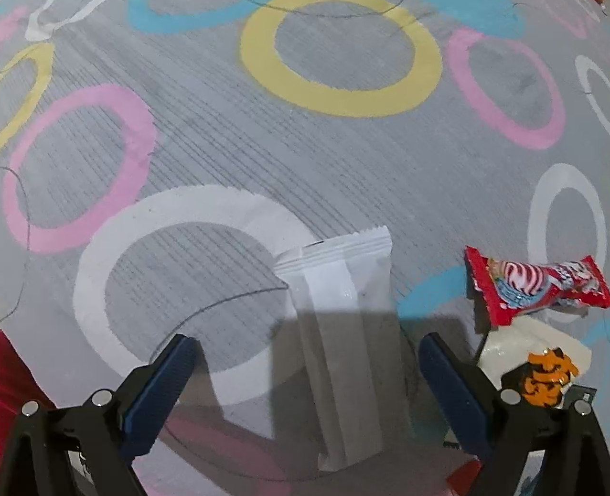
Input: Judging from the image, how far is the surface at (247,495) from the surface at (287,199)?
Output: Roughly 15.4 cm.
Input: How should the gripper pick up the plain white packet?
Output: Close the fingers gently on its long sides so the thin wrapper isn't crushed or torn.
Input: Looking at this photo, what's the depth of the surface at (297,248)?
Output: Roughly 12.0 cm.
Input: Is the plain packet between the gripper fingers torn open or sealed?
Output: It looks sealed, with a crimped edge at its top end.
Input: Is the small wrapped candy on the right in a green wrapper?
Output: No, its wrapper is mainly red.
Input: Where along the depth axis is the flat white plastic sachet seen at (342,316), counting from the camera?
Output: Roughly 11.9 cm.
